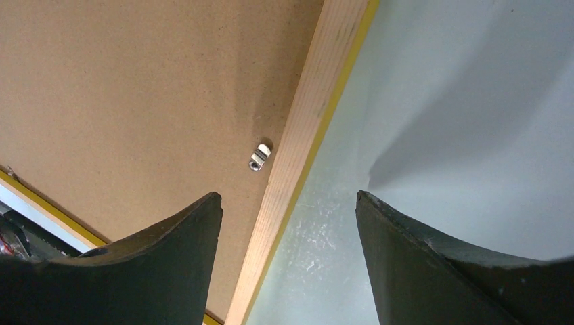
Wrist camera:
- Where along the depth axis is the small metal clip at x=259, y=157, counting from the camera in centimeters?
- About 16.5 centimetres from the camera.
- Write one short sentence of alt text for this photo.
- Two black gripper fingers reach over a brown panel with a pale strip along its edge, beside a pale grey surface.
- what depth is the spot at x=316, y=272 at
[centimeters]
- 20.3 centimetres from the camera.
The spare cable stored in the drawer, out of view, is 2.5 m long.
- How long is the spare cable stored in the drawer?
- 2.5 m
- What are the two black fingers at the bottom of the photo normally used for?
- Gripping and picking up objects
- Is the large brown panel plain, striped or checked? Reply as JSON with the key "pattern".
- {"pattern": "plain"}
